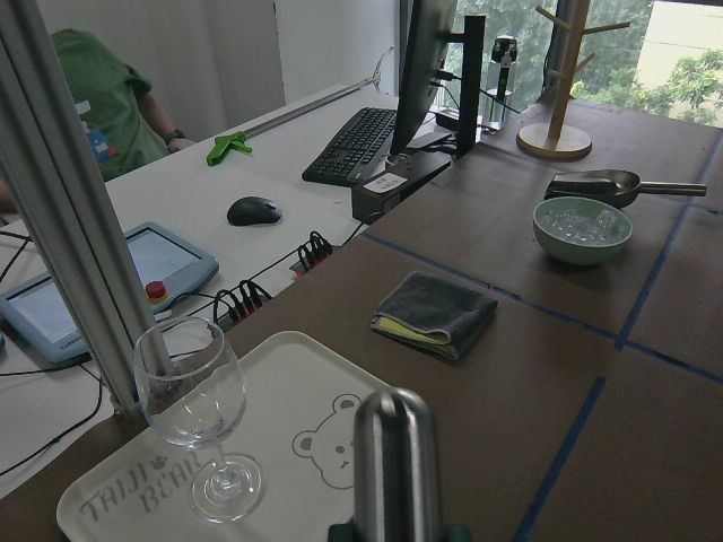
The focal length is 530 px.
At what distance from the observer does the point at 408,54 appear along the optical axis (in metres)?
0.89

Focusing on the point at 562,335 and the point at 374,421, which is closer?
the point at 374,421

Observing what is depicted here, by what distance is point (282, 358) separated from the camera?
2.053ft

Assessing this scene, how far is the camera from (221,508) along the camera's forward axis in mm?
476

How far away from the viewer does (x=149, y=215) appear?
109.1 cm

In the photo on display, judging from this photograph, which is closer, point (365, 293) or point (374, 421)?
point (374, 421)

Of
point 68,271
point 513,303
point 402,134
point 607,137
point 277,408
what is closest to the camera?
point 68,271

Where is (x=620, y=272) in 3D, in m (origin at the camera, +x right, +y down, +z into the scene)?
(0.370, -0.002, 0.751)

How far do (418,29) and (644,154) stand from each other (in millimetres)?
537

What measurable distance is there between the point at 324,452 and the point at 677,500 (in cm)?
33.0

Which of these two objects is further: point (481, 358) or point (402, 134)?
point (402, 134)

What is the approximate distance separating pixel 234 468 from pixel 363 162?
87.2cm

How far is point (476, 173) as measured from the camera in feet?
3.29

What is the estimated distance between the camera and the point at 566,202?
31.74 inches

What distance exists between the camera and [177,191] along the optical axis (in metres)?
1.17

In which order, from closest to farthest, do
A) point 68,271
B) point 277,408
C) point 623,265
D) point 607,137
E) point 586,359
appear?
point 68,271, point 277,408, point 586,359, point 623,265, point 607,137

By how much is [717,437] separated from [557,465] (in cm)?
17.5

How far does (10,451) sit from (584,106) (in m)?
1.32

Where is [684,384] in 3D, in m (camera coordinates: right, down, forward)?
(0.361, 0.124, 0.587)

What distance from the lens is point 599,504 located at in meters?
0.48

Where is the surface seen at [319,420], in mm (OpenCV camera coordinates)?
(-45, 155, 554)

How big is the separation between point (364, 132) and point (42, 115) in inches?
42.54

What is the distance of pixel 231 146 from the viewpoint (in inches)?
53.12
